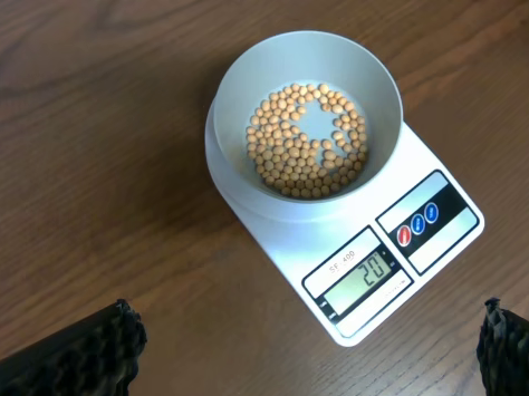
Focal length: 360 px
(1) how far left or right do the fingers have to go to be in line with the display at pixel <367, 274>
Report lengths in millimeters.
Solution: With respect to the gripper tips, the lateral displacement of the display at pixel <367, 274> is 40 mm to the right.
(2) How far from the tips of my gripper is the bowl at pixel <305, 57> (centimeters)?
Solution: Distance from the claw tips to the bowl at pixel <305, 57> is estimated at 21.3 cm.
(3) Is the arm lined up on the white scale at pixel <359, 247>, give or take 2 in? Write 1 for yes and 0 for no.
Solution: 0
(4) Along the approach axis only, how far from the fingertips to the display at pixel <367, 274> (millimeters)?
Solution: Looking down the gripper's axis, the fingertips are behind the display at pixel <367, 274> by 148 mm.
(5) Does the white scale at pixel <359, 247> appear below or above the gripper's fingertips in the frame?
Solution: In the frame, the white scale at pixel <359, 247> is above the gripper's fingertips.
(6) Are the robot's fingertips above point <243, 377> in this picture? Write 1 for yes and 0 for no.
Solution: 1.
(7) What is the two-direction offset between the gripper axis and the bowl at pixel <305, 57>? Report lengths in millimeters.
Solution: The sideways and vertical offset from the gripper's axis to the bowl at pixel <305, 57> is 6 mm to the left and 51 mm up.
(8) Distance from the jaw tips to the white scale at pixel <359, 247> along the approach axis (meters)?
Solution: Counting only the direction the gripper points, the white scale at pixel <359, 247> is ahead of the jaw tips by 0.159 m.
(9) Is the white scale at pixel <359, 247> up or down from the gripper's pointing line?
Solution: In the tool frame, the vertical direction toward the white scale at pixel <359, 247> is down.
